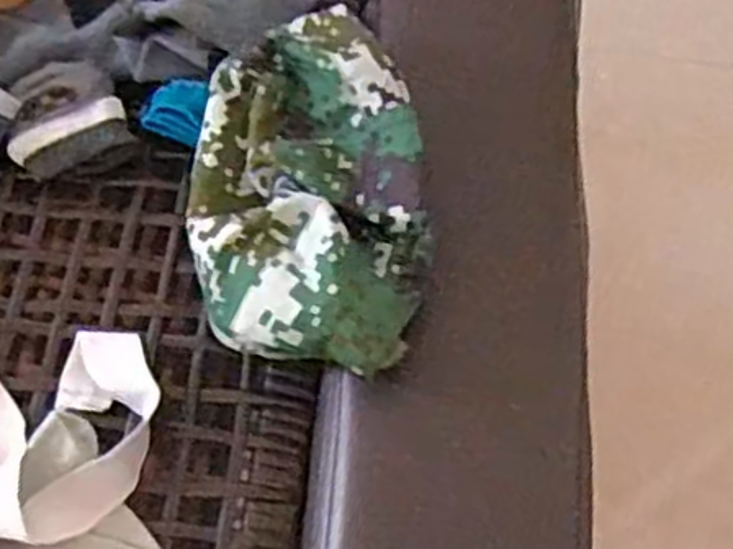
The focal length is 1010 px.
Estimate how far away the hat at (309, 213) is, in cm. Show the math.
Endpoints: (330, 5), (330, 364)
Physical size ~ 20.3 cm
Apparent size = 364 - 5 = 359 px
Distance from the camera = focal length * physical size / apparent size = 1010 * 20.3 / 359 = 57.1 cm
